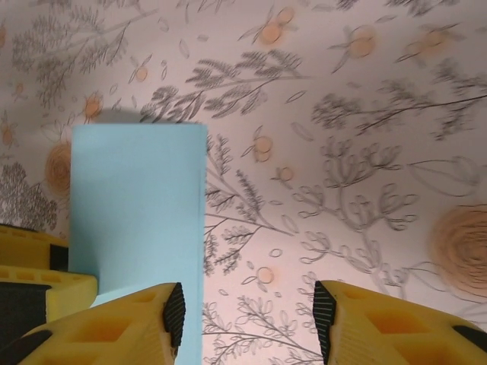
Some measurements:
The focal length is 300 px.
how much left or right till im lined up with the plain blue paper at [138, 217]
(in meters) 0.065 meters to the left.
how far do I still have to push forward to be even with the plain blue paper
(in meters) 0.084 meters.
